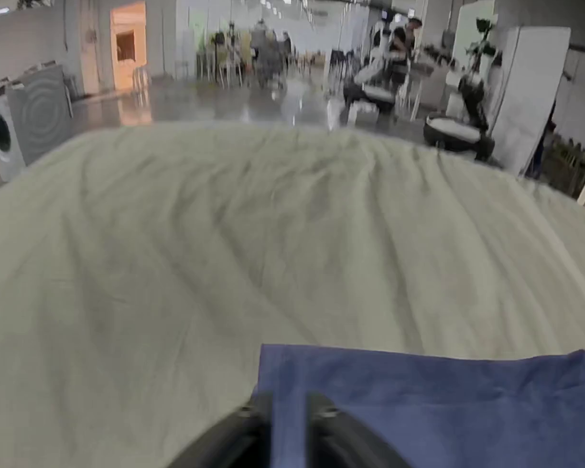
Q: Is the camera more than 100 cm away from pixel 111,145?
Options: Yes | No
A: No
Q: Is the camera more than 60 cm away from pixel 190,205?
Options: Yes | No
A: No
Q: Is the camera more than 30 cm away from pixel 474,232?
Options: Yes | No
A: Yes
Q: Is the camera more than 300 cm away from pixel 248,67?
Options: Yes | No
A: Yes
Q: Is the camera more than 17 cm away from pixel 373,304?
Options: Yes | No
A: Yes
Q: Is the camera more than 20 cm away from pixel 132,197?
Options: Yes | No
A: Yes
